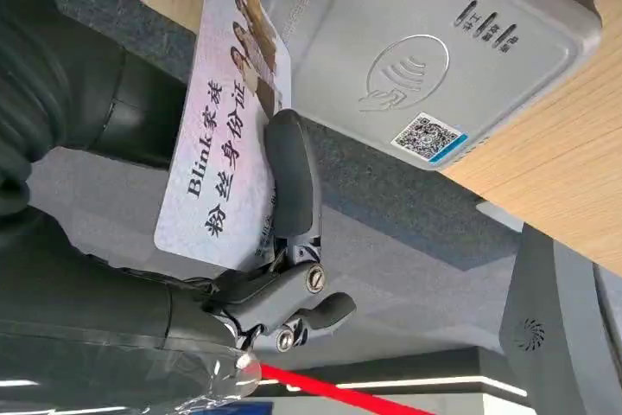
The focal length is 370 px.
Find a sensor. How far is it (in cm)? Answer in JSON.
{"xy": [433, 78], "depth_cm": 14.0}
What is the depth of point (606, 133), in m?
0.181
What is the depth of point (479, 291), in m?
2.153
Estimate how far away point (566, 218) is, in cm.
24.3
